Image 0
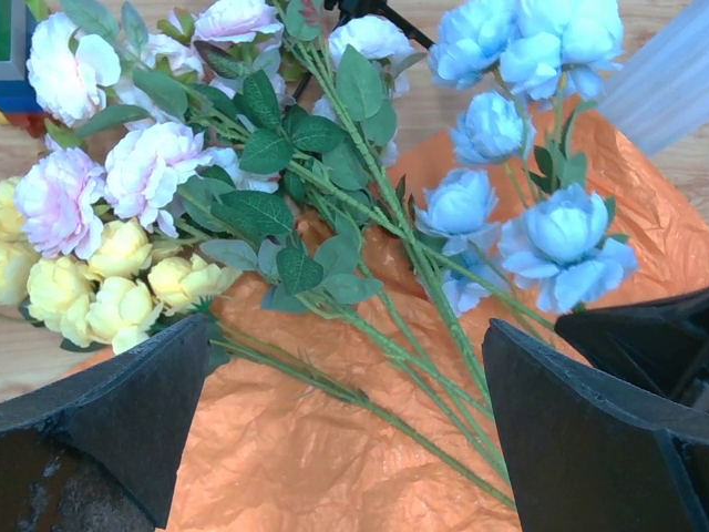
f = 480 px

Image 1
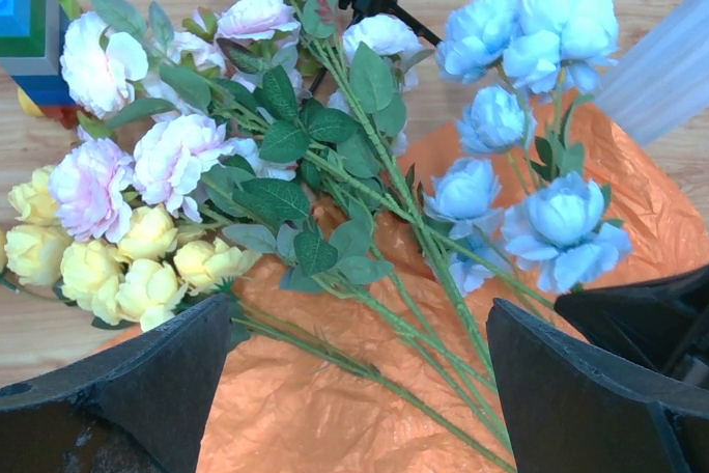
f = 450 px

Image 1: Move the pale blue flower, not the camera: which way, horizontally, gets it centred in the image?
left
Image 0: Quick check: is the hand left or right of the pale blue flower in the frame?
left
